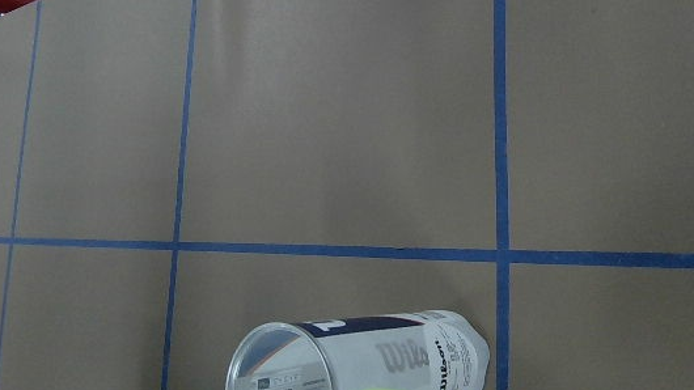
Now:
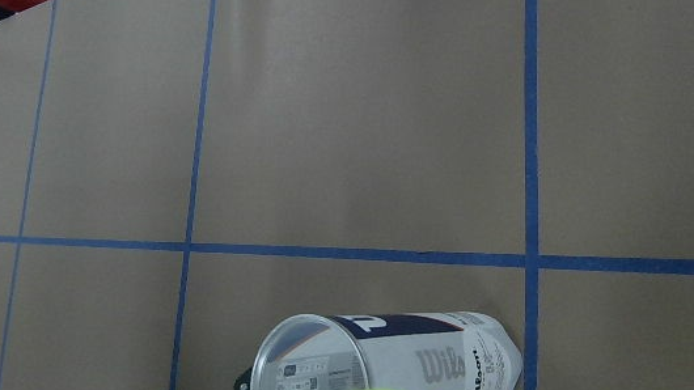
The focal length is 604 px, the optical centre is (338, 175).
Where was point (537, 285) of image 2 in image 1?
[508, 280]
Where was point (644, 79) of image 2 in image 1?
[606, 79]
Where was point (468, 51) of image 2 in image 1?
[440, 53]
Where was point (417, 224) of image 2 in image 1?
[394, 221]
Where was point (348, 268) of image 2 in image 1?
[330, 265]
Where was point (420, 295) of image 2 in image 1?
[399, 289]
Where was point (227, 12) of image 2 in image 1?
[208, 14]
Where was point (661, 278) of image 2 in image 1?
[623, 270]
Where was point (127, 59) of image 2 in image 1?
[112, 61]
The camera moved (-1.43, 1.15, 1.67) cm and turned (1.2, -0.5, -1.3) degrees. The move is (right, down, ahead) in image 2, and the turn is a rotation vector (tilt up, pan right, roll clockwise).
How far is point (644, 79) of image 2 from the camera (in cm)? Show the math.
Match in image 1: (606, 79)
Lens distortion: small
Corrected for the turn = (606, 79) rotated by (-1.2, 0.5, 1.3) degrees = (613, 98)
Disparity in x = 613 − 644 = -31 px
Pixels from centre = 613 − 338 = 275 px
Depth = (focal length × move right − pixels from centre × move ahead) ÷ disparity = (604 × (-1.43) − 275 × 1.67) ÷ (-31) = (-863.72 − 459.25) ÷ (-31) = -1322.97 ÷ (-31) = 42.7 cm
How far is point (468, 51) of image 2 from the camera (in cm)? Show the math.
Match in image 1: (440, 53)
Lens distortion: small
Corrected for the turn = (440, 53) rotated by (-1.2, 0.5, 1.3) degrees = (448, 68)
Disparity in x = 448 − 468 = -20 px
Pixels from centre = 448 − 338 = 110 px
Depth = (focal length × move right − pixels from centre × move ahead) ÷ disparity = (604 × (-1.43) − 110 × 1.67) ÷ (-20) = (-863.72 − 183.7) ÷ (-20) = -1047.42 ÷ (-20) = 52.4 cm
